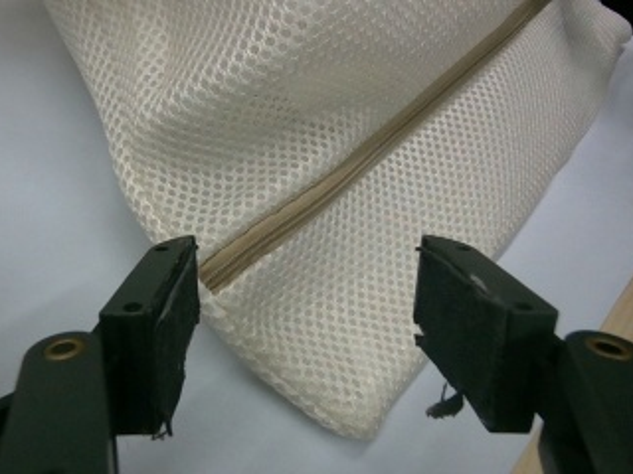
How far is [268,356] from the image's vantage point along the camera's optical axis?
14.6 centimetres

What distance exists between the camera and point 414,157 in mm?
205

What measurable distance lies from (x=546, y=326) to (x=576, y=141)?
256 millimetres

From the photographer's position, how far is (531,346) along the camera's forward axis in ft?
0.234

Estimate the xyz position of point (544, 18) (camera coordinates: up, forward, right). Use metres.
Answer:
(0.138, 0.284, 0.143)

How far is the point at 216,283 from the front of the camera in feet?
0.466

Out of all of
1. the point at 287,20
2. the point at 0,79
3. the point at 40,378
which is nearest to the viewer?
the point at 40,378

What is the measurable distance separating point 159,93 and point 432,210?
0.413 feet

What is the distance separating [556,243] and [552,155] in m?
0.060

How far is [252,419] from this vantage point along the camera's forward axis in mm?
143

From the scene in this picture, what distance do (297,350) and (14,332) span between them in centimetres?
9.7

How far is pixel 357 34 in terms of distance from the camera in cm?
15.7

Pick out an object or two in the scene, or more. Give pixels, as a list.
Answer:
- tan band (370, 153)

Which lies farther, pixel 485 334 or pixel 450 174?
pixel 450 174

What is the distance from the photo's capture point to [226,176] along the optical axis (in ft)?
0.529

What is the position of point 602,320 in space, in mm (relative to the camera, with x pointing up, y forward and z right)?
(-39, 210, 131)

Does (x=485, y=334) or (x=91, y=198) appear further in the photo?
(x=91, y=198)

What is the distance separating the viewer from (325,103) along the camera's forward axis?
0.171 m
